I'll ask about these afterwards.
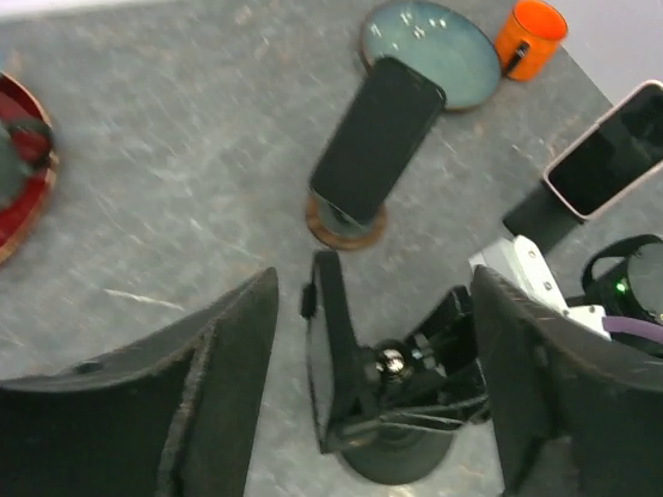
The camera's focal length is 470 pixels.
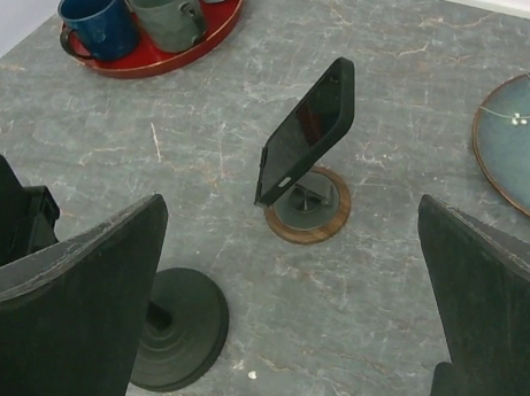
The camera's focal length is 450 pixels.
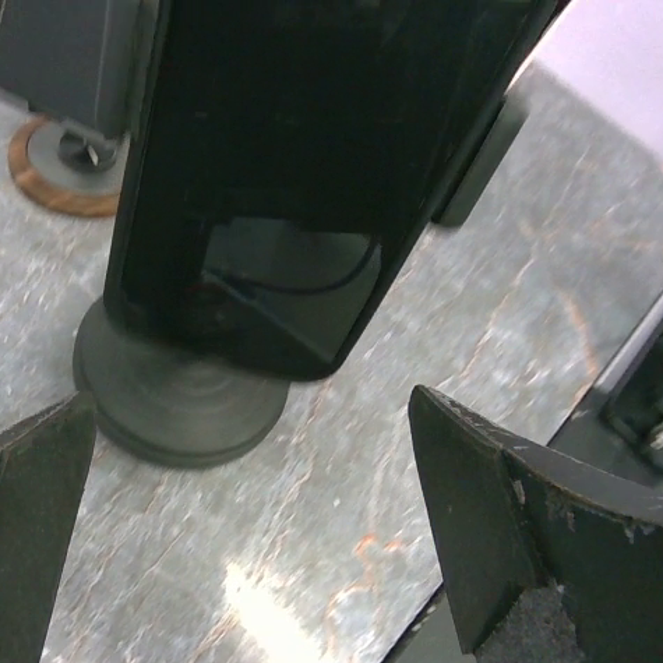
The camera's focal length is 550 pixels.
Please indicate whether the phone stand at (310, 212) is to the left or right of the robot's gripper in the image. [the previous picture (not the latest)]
Right

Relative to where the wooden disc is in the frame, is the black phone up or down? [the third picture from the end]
Up

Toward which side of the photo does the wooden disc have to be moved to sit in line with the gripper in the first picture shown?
Right

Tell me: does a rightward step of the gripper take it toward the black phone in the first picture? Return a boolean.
True

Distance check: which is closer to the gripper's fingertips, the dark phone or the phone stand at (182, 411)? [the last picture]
The dark phone

